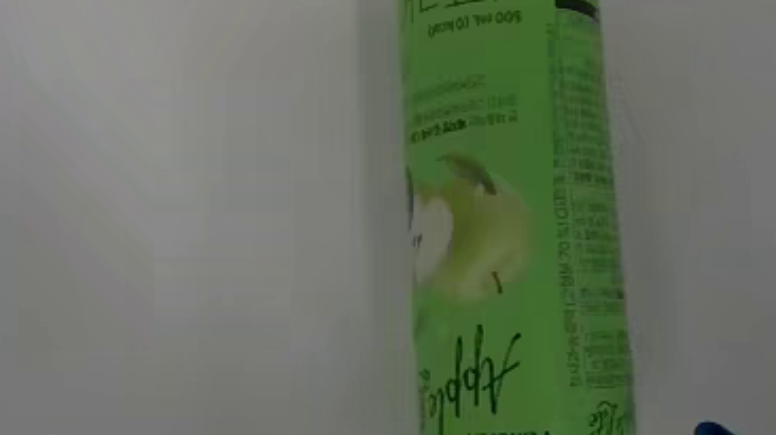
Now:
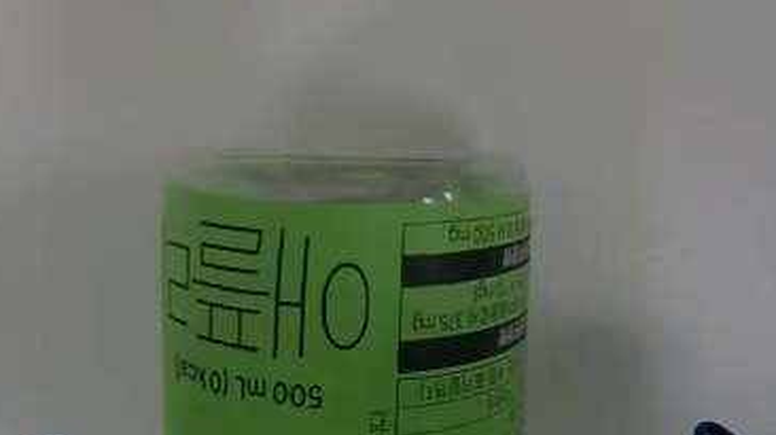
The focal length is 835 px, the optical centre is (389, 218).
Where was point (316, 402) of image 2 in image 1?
[518, 18]
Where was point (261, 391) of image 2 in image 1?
[488, 19]
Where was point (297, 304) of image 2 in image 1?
out of view
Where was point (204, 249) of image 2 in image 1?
out of view
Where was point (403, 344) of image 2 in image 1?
out of view
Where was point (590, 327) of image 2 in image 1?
[621, 80]
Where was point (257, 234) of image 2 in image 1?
out of view
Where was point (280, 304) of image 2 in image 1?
out of view
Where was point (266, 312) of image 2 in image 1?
out of view
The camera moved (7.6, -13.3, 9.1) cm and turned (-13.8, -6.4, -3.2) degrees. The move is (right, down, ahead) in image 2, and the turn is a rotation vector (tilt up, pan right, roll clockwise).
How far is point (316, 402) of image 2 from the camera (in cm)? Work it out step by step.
Same point in image 1: (518, 18)
Lens distortion: small
Corrected for the turn = (518, 18) rotated by (13.8, 6.4, 3.2) degrees = (652, -210)
Shift in y = -210 − 402 = -612 px
Pixels from centre = -210 − 218 = -428 px
Depth = (focal length × move down − pixels from centre × move ahead) ÷ shift = (835 × (-13.3) − (-428) × 9.1) ÷ (-612) = (-11105.5 − (-3894.8)) ÷ (-612) = -7210.7 ÷ (-612) = 11.8 cm
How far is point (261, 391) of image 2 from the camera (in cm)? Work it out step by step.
Same point in image 1: (488, 19)
Lens distortion: small
Corrected for the turn = (488, 19) rotated by (13.8, 6.4, 3.2) degrees = (617, -209)
Shift in y = -209 − 391 = -600 px
Pixels from centre = -209 − 218 = -427 px
Depth = (focal length × move down − pixels from centre × move ahead) ÷ shift = (835 × (-13.3) − (-427) × 9.1) ÷ (-600) = (-11105.5 − (-3885.7)) ÷ (-600) = -7219.8 ÷ (-600) = 12.0 cm
